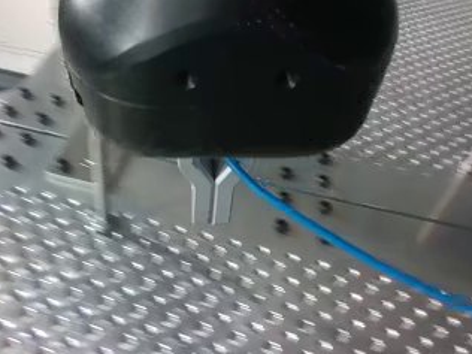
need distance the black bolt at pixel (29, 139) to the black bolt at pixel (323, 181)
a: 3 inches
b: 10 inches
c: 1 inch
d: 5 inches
b
